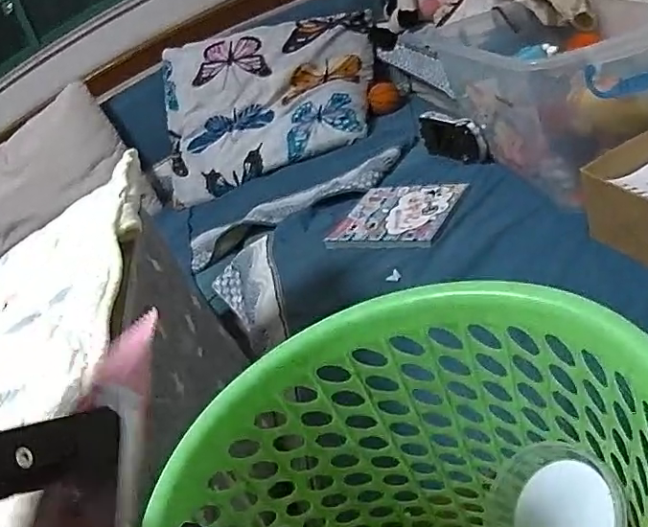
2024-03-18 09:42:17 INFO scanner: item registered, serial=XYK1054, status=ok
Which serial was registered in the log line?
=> XYK1054
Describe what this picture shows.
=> A green plastic basket with oval holes stands in front of a blue-covered bed that holds pillows, a flowery book-like item, a clear plastic bin and a cardboard box.
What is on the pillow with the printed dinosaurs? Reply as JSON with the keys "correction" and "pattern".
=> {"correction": "The printed pillow shows butterflies, not dinosaurs.", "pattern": "butterflies in several colours on a white background"}
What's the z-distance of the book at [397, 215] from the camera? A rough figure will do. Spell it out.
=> Forty inches
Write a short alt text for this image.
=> A cluttered blue bed seen behind a green plastic basket.
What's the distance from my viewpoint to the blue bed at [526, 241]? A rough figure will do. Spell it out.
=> Thirty-one inches
